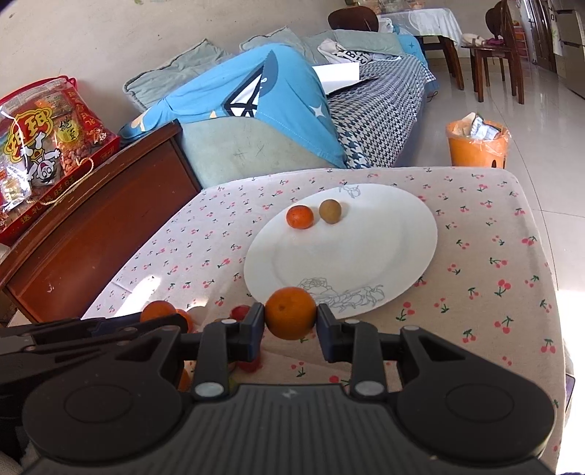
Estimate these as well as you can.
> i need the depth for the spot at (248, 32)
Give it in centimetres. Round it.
Maybe 106 cm.
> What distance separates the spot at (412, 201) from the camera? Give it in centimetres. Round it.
Looks like 28 cm.
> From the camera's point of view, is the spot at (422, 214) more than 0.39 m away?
no
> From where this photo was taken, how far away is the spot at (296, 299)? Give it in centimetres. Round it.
It's about 14 cm away.
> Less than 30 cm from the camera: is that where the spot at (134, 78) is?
no
